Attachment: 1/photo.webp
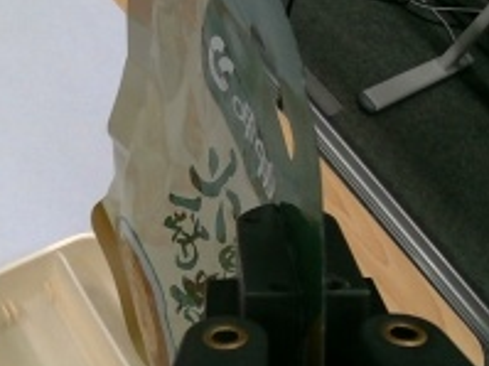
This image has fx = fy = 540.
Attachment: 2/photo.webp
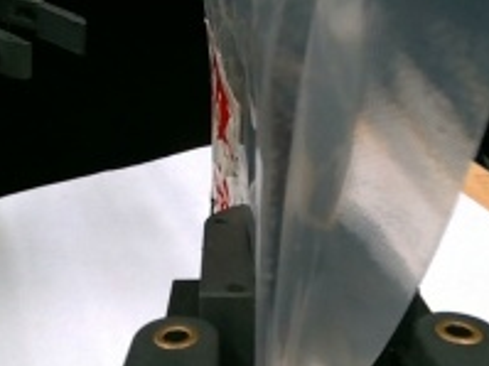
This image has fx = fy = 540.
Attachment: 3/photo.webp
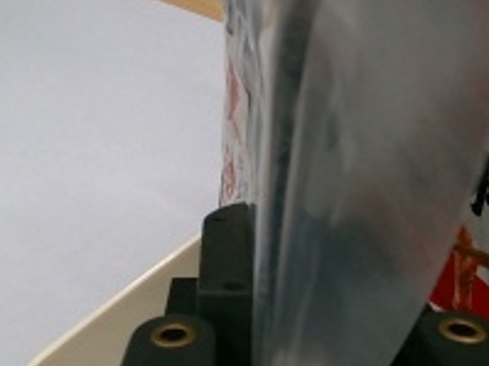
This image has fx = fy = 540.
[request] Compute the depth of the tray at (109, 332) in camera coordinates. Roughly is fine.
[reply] ~9 inches
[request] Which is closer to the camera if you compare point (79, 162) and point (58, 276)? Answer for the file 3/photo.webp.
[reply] point (58, 276)
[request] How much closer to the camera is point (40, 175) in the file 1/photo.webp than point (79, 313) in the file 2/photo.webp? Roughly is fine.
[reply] 3 inches
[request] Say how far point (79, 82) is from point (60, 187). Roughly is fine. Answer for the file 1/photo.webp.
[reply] ~4 inches
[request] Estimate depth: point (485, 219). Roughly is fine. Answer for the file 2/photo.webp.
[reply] ~20 inches
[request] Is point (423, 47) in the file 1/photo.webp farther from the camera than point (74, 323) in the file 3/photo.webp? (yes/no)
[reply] yes
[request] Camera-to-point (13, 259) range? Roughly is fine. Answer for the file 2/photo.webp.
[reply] ~19 inches
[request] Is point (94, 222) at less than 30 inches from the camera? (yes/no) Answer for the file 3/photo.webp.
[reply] yes
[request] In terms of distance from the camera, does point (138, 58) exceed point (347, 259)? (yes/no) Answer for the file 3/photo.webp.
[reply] yes
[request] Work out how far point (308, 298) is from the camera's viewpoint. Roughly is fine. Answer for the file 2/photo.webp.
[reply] ~3 inches
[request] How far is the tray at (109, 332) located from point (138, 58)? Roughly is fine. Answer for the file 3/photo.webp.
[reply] ~12 inches
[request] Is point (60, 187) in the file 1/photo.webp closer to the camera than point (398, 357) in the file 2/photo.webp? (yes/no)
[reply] no
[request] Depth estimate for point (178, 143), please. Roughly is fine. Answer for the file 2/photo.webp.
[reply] ~61 inches
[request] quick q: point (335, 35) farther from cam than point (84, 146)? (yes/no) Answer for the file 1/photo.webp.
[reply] yes
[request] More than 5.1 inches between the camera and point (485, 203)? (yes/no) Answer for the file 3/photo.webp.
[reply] yes
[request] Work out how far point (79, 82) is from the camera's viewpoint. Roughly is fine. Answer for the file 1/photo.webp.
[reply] ~16 inches
